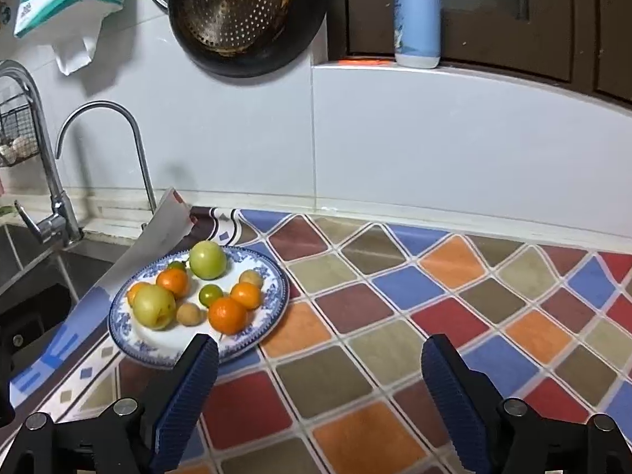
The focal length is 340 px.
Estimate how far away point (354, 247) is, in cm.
46.5
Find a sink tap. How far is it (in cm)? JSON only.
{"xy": [62, 225], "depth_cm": 52.3}
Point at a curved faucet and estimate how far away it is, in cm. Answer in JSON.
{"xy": [96, 103], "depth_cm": 34.2}
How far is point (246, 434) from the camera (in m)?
0.240
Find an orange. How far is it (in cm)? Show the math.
Pixel: (227, 317)
Opposite edges: (213, 302), (241, 329)
Span in pixels = √((241 − 213)² + (329 − 302)²) = 39 px
True span ≈ 3.9 cm
Depth = focal length × true span ÷ span in pixels = 340 × 3.9 ÷ 39 = 34.0 cm
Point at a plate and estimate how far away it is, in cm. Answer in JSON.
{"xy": [151, 346], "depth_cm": 31.0}
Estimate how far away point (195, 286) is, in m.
0.405
